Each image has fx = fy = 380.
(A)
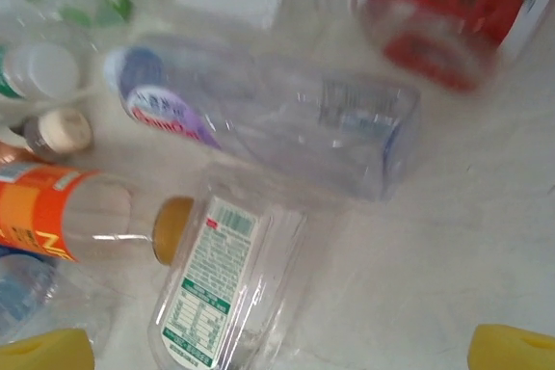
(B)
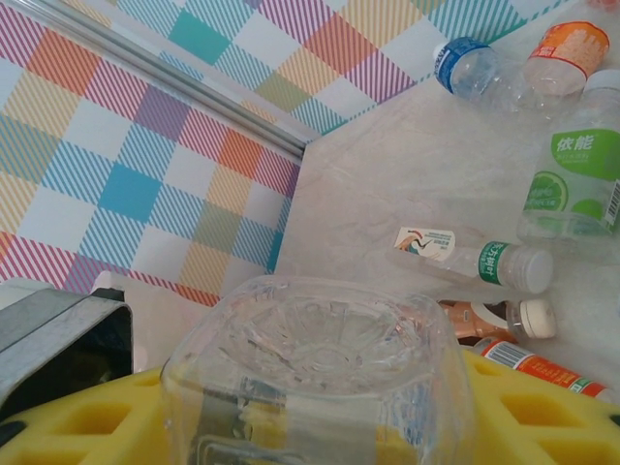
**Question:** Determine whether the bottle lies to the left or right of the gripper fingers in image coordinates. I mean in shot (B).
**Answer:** Right

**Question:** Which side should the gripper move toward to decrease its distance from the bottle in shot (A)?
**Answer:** Left

